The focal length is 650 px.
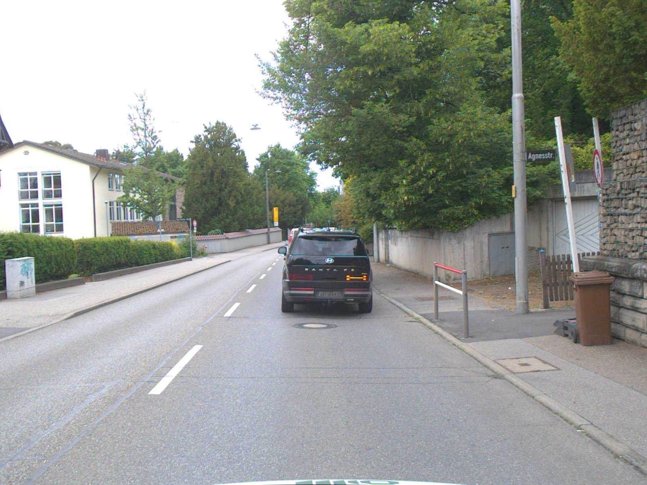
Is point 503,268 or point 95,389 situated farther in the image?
point 503,268

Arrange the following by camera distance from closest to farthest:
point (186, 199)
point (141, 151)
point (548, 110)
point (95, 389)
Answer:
point (95, 389)
point (548, 110)
point (141, 151)
point (186, 199)

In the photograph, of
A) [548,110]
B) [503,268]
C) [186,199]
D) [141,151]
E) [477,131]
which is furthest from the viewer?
[186,199]

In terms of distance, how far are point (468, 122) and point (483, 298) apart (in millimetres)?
5143

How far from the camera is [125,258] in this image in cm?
3117

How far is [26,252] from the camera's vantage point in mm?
19522

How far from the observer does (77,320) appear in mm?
14079

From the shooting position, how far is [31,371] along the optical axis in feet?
27.0

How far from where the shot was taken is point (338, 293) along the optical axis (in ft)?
41.5

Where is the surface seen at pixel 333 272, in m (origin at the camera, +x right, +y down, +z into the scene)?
(0.20, 0.54, 12.61)

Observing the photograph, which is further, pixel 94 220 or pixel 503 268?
pixel 94 220

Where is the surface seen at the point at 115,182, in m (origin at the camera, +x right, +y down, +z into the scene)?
(-20.94, -5.76, 65.25)

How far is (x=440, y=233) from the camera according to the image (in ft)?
64.4

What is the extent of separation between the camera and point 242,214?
238 ft

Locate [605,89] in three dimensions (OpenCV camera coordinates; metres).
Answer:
(4.14, -2.14, 9.64)

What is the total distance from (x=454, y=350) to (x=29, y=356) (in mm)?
6141

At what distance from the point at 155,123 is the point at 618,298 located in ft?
198

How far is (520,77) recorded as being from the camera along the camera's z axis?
38.4 feet

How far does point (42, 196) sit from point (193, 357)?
2244 inches

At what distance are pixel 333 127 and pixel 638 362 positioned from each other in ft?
57.0

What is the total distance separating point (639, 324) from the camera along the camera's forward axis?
8.30 metres

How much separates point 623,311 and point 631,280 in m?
0.49
